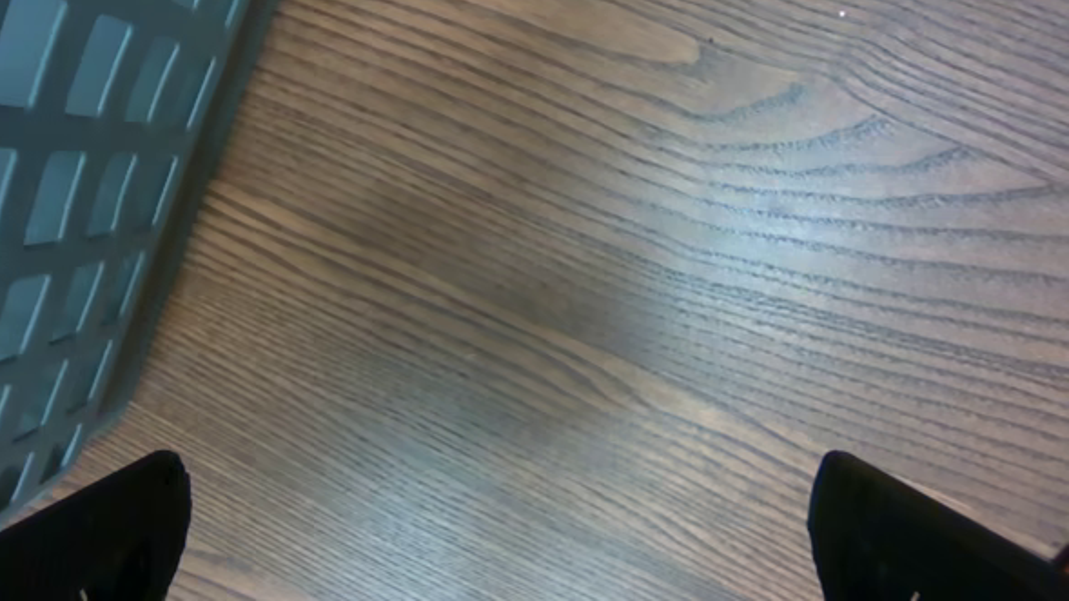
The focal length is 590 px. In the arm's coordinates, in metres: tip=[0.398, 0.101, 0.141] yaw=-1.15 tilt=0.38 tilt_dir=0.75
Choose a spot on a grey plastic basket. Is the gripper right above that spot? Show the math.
Grey plastic basket: at (78, 46)
Where the gripper would land: (536, 323)
Offset right in the picture ≈ -0.106 m
Offset up in the picture ≈ 0.084 m
Picture right, in the arm's axes = (cos(yaw), sin(yaw)) = (cos(-1.15), sin(-1.15)) = (0.408, -0.913)
Picture up, in the arm's axes = (-sin(yaw), cos(yaw)) = (0.913, 0.408)
Move = offset right × picture right + offset up × picture up = -0.106 × (0.408, -0.913) + 0.084 × (0.913, 0.408) = (0.033, 0.131) m
Goal = tip + move = (0.398, 0.101) + (0.033, 0.131) = (0.431, 0.232) m
Distance to move = √(0.033² + 0.131²) = 0.135 m
Lined up (within 0.02 m)? 0.135 ≥ 0.02, so no
